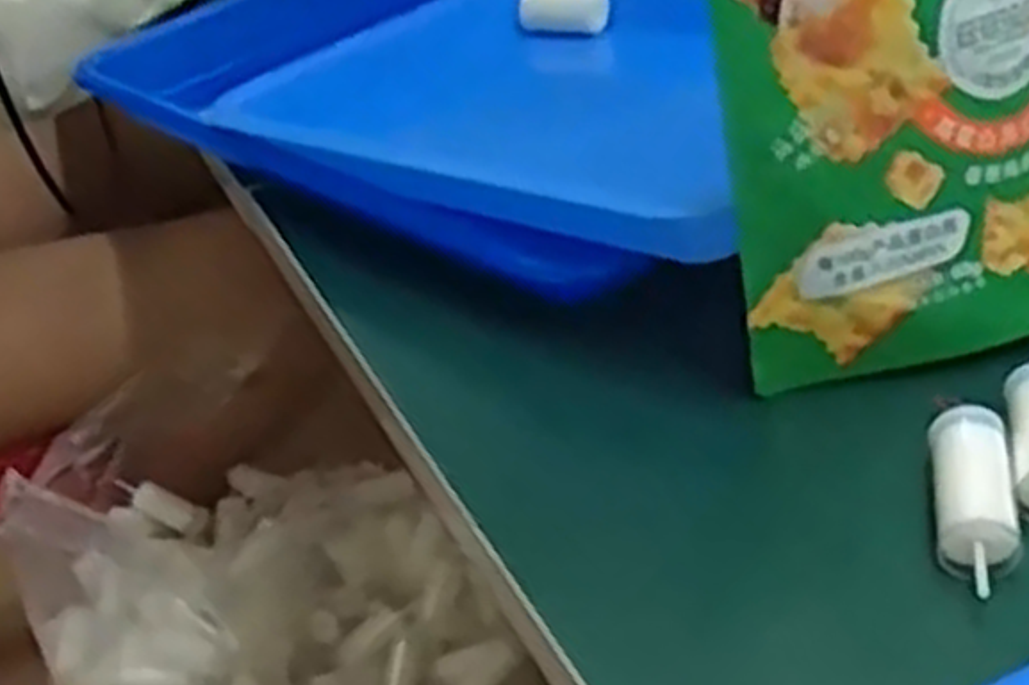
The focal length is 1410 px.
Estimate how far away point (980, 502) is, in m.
0.38
